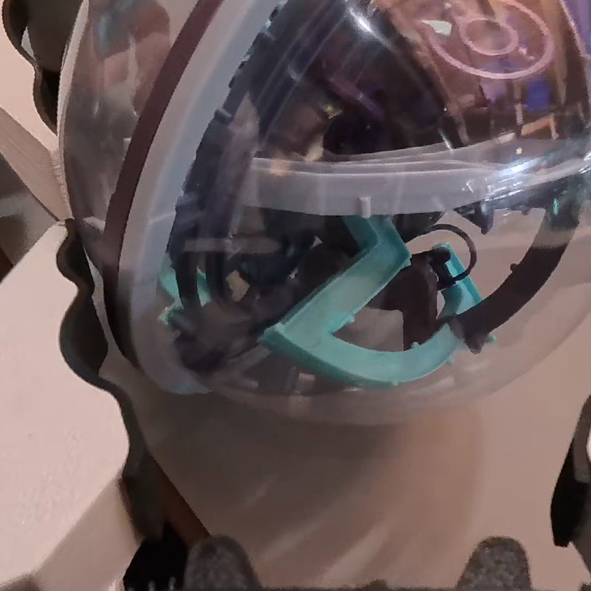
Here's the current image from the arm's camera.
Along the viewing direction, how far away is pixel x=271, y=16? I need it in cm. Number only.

9.1

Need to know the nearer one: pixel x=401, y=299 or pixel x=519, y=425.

pixel x=401, y=299

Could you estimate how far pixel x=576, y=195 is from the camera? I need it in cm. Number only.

10.6

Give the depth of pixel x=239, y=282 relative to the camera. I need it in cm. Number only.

11.0

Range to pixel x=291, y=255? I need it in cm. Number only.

10.7

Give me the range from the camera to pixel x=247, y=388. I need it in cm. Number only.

12.6

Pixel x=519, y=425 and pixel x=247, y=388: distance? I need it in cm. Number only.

13.5

